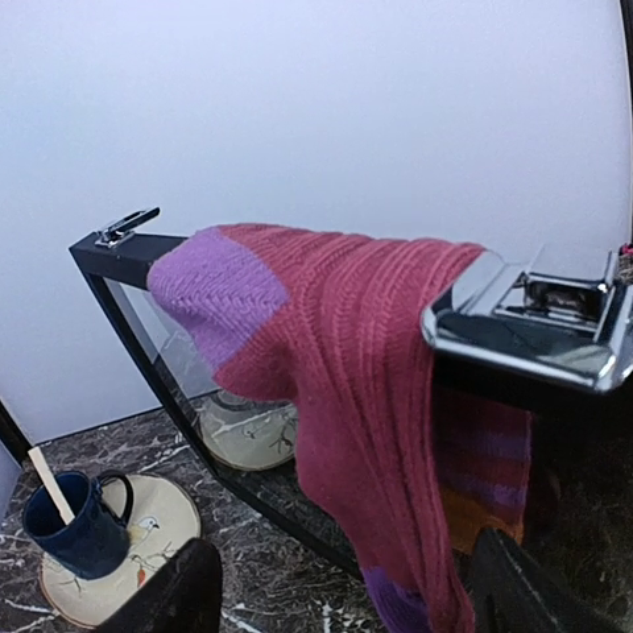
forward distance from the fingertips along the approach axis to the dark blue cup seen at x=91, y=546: 170 mm
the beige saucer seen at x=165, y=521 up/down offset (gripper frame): 284 mm down
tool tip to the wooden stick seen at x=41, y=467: 442 mm
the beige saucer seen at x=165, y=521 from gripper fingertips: 415 mm
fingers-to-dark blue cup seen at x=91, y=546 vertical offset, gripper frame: 256 mm down
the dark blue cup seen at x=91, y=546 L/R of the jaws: Left
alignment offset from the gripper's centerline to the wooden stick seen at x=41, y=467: 311 mm left; 215 mm down
